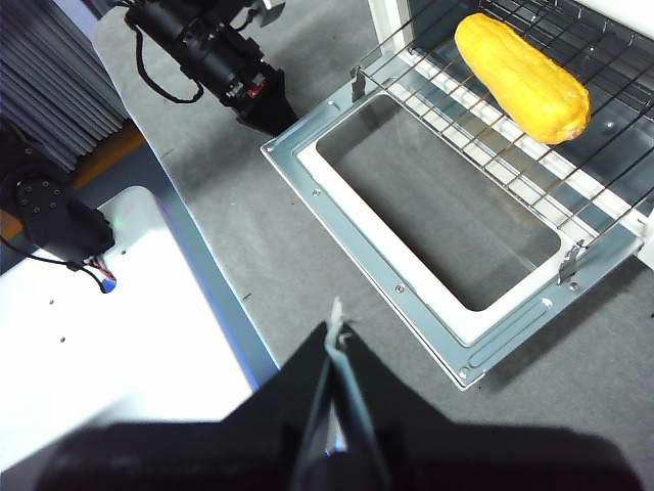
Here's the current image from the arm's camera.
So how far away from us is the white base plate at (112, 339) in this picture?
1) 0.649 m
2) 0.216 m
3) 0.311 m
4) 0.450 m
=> 4) 0.450 m
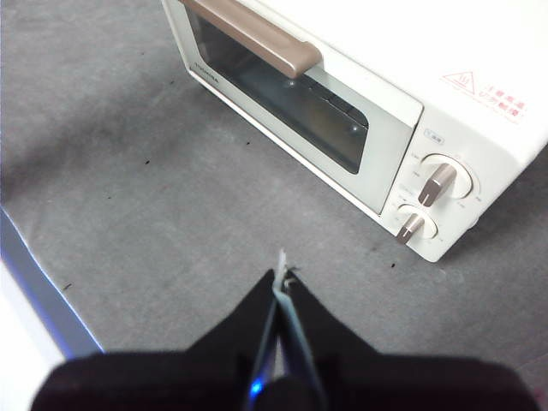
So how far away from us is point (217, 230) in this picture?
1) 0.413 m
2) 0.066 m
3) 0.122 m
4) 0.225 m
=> 1) 0.413 m
